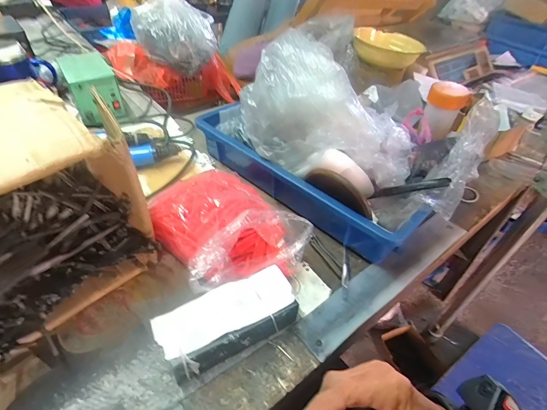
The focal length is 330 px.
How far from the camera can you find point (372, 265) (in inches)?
18.62

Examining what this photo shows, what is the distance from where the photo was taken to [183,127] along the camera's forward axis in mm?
724

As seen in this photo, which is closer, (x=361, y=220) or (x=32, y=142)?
(x=32, y=142)

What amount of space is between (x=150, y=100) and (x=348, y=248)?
2.026 feet

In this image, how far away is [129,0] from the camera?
1036 mm

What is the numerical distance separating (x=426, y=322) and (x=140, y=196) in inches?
41.74

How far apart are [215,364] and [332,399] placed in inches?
6.28

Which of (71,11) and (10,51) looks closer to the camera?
(10,51)

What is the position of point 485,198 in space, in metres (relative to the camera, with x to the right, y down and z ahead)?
(0.397, -0.013, 0.612)

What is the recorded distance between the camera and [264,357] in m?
0.376

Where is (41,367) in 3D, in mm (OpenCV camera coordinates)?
(-252, 177, 355)

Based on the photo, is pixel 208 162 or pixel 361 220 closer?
pixel 361 220

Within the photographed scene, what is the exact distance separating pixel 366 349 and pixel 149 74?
1.051 meters

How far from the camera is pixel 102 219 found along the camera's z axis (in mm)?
402

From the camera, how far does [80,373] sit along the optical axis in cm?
35.2

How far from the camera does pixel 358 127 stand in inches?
16.13

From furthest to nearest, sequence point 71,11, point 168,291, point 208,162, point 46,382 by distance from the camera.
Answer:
point 71,11 > point 208,162 > point 168,291 > point 46,382

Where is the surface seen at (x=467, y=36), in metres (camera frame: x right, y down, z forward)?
(0.705, -0.612, 1.182)

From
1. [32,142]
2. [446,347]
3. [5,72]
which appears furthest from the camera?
[446,347]

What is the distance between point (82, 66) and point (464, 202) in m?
0.803

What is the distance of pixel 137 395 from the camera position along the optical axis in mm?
338

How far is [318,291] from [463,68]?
37.14 inches

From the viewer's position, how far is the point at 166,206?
17.99 inches
